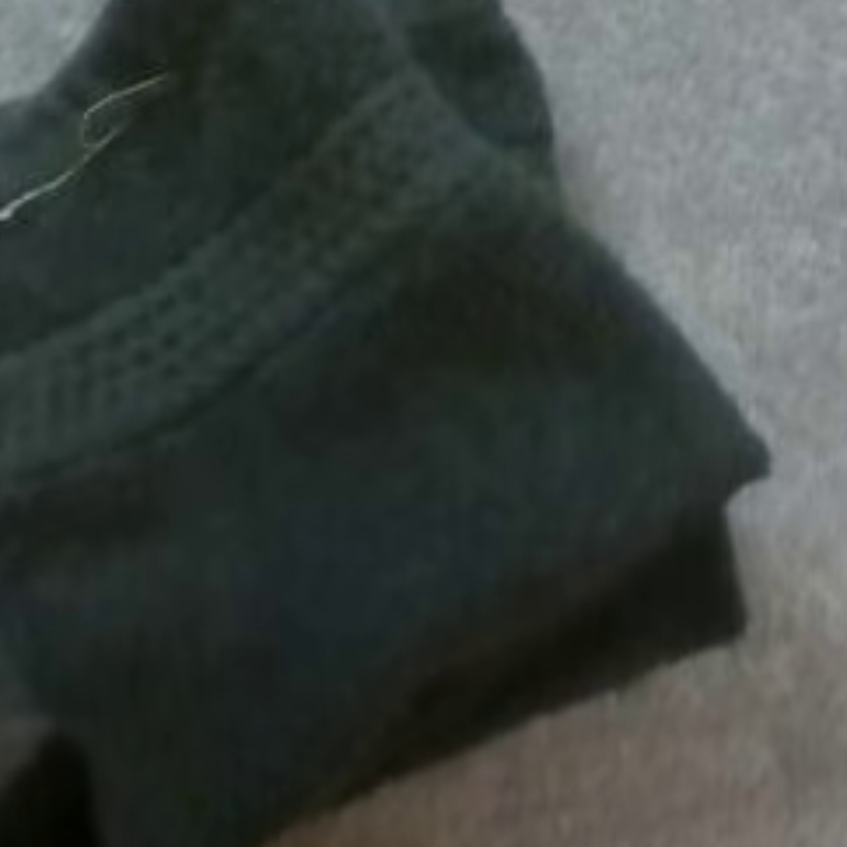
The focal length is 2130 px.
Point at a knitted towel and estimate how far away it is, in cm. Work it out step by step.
Position in the image: (211, 390)
Opposite edges: (43, 92), (426, 755)
Span in pixels = sqrt((426 - 43)^2 + (755 - 92)^2) = 766 px
Real span ≈ 14.2 cm
Depth = focal length * real span / span in pixels = 2130 * 14.2 / 766 = 39.5 cm
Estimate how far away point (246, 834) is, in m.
0.36
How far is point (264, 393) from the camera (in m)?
0.38
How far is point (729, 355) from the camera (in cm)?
41.2
